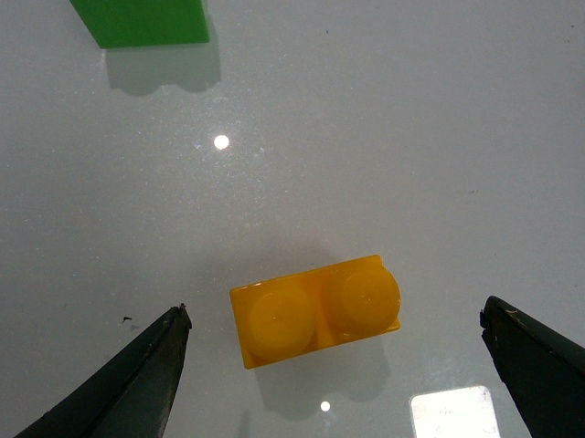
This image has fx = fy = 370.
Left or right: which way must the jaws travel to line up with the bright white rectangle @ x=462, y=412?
right
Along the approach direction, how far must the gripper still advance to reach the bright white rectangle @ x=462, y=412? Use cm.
about 2.9cm
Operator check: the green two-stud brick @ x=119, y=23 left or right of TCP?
left
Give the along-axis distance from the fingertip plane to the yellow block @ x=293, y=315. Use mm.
about 14mm
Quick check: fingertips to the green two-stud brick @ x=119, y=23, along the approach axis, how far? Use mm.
about 144mm
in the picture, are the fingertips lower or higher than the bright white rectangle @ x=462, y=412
higher
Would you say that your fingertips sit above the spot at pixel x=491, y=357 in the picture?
yes
